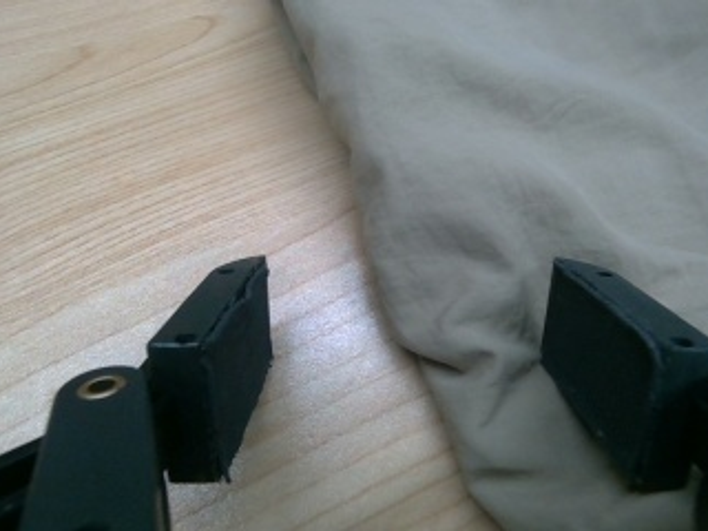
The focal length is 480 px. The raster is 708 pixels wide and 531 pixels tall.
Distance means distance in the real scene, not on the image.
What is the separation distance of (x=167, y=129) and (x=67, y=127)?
29mm

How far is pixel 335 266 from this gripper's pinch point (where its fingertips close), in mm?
18

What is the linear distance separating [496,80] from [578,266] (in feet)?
0.219

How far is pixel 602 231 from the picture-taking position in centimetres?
10.1

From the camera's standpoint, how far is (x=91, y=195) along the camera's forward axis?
0.129 metres

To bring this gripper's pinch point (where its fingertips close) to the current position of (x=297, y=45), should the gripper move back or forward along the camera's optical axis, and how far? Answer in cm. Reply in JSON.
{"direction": "forward", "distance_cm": 5.0}

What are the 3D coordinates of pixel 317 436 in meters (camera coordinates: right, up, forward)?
(-0.007, -0.035, 0.099)

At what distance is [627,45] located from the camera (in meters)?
0.158

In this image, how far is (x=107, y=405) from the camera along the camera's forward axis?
61 mm

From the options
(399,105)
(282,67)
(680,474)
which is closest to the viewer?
(680,474)

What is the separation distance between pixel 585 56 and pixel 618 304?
4.45 inches

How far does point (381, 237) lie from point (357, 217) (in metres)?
0.028

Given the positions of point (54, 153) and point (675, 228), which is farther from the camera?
point (54, 153)

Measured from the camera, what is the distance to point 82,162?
5.31 inches

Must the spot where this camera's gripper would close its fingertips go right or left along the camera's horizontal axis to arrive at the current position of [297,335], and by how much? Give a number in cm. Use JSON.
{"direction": "left", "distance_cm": 2.4}

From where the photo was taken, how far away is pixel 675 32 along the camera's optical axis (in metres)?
0.160

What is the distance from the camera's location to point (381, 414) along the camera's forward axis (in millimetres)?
101

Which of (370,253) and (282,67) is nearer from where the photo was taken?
(370,253)

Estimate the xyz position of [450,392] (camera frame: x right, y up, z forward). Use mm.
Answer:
(18, -24, 90)

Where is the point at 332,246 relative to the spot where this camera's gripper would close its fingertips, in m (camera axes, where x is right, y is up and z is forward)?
(-0.017, 0.012, 0.009)

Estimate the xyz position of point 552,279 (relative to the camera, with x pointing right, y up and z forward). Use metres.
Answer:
(0.037, -0.003, 0.088)

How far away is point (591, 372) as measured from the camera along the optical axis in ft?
0.255

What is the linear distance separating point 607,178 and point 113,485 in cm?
11.9

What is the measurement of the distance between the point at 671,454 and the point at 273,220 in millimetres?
97

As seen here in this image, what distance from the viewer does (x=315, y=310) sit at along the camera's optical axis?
0.113 m

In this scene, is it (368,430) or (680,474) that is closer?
(680,474)

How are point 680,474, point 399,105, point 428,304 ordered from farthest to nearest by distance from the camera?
1. point 399,105
2. point 428,304
3. point 680,474
